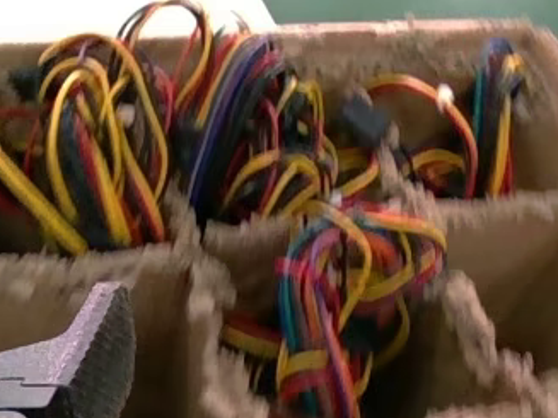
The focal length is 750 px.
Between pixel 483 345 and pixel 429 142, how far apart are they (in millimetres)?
115

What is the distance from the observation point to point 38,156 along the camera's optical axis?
26.0 centimetres

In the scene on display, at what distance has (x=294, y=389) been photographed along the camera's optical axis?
22.8 centimetres

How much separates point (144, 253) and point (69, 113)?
0.051 meters

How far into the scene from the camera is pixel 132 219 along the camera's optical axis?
25.9 centimetres

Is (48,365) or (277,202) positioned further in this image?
(277,202)

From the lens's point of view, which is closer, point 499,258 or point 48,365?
point 48,365

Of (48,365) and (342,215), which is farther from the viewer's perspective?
(342,215)

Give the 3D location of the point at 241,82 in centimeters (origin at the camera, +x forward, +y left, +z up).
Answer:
(26.2, 1.3, 4.3)

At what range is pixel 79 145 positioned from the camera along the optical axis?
24.7 centimetres

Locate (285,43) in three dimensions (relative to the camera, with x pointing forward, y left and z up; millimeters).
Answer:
(306, -3, 66)

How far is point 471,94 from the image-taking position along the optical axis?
1.117ft

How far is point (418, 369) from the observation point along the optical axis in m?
0.280

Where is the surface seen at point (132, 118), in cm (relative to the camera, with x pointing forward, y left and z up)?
(26.1, 5.0, 3.0)

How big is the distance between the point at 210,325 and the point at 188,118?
0.242 feet

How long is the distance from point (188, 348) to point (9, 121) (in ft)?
0.338

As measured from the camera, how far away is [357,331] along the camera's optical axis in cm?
26.9

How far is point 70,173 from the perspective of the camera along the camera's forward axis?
0.248 meters

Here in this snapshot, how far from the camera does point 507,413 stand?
9.20 inches

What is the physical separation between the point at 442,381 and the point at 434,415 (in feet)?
0.048

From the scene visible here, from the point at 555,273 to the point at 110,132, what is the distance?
0.212m
